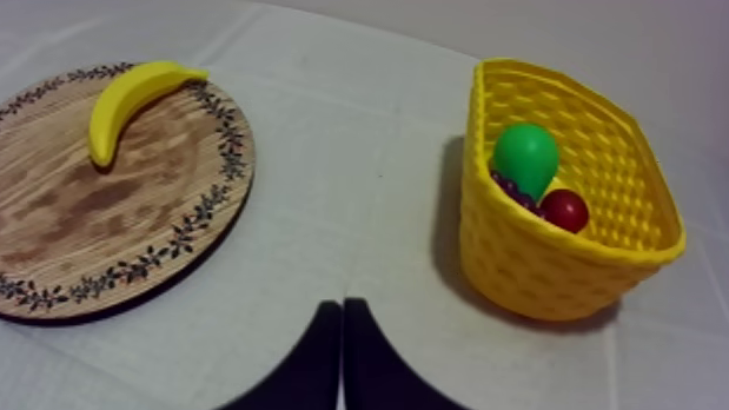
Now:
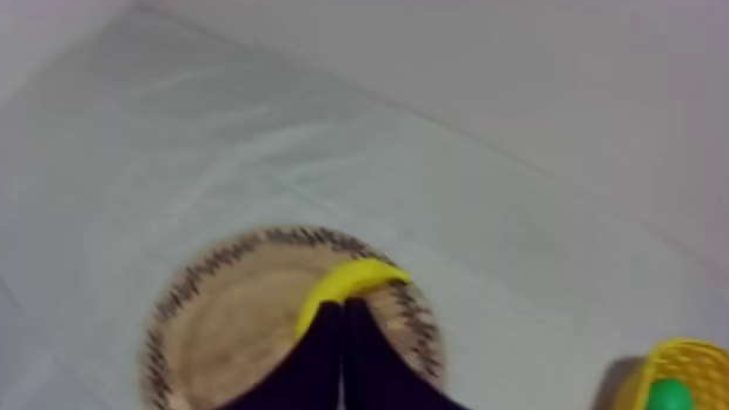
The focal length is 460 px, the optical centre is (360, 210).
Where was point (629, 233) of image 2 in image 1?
[439, 55]
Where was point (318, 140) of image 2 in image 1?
[122, 19]
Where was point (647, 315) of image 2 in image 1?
hidden
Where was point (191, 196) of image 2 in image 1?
[1, 70]
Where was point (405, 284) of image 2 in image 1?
[205, 85]
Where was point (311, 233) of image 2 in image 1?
[112, 68]
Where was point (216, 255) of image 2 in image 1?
[18, 99]
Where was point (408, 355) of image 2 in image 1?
[210, 136]
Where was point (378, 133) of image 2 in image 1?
[178, 8]
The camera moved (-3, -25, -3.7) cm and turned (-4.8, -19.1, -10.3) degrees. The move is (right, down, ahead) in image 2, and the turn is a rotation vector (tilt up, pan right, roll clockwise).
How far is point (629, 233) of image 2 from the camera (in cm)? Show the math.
Same point in image 1: (439, 55)
Lens distortion: too large to triangulate
Estimated depth ≈ 54.2 cm
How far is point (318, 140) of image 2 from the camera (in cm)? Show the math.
Same point in image 1: (122, 19)
Lens distortion: too large to triangulate
Estimated depth ≈ 60.3 cm
